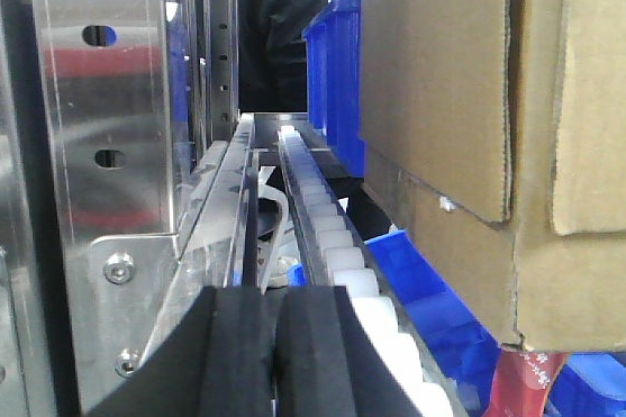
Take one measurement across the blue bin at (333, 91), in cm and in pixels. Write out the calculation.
True span: about 16.7 cm
Endpoints: (331, 2), (335, 153)
Span in pixels = sqrt((335 - 331)^2 + (153 - 2)^2) = 151 px
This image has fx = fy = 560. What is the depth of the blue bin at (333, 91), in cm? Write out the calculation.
Distance from the camera = focal length * true span / span in pixels = 560 * 16.7 / 151 = 61.9 cm
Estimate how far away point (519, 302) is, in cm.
21.6
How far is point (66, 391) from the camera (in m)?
0.28
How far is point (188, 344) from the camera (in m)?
0.09
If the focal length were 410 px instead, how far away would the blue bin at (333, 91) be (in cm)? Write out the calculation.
Distance from the camera = focal length * true span / span in pixels = 410 * 16.7 / 151 = 45.3 cm
